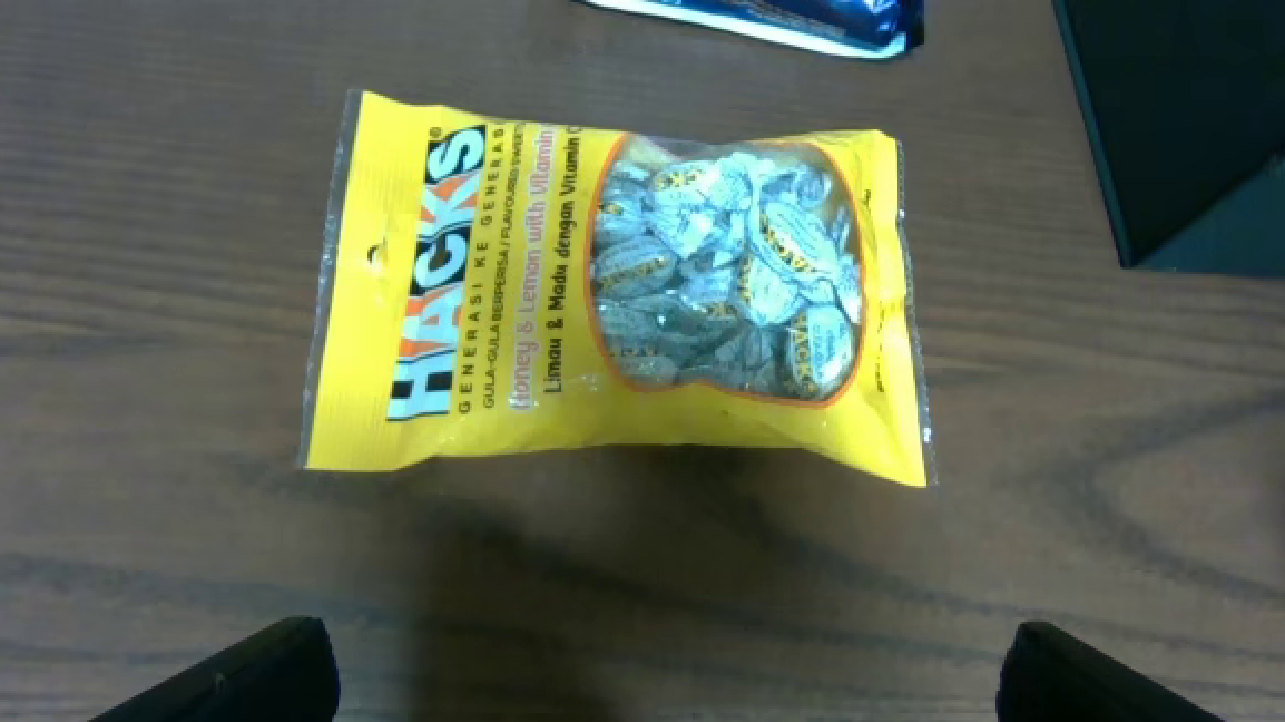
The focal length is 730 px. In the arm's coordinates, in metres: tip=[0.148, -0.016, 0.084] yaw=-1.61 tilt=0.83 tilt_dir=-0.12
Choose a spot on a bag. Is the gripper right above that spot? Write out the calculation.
Bag: at (600, 288)
Spot straight below the gripper: (622, 669)
Offset right in the image ≈ -0.011 m
Offset up in the image ≈ 0.091 m
Image right, in the arm's axes = (cos(yaw), sin(yaw)) = (cos(-1.61), sin(-1.61)) = (-0.039, -0.999)
Image up, in the arm's axes = (-sin(yaw), cos(yaw)) = (0.999, -0.039)
Move = offset right * image right + offset up * image up = -0.011 * (-0.039, -0.999) + 0.091 * (0.999, -0.039) = (0.091, 0.007) m
Target = tip + move = (0.148, -0.016) + (0.091, 0.007) = (0.239, -0.009) m
Distance to move = sqrt(0.091^2 + 0.007^2) = 0.091 m
Lined up (within 0.02 m)? 0.091 >= 0.02, so no
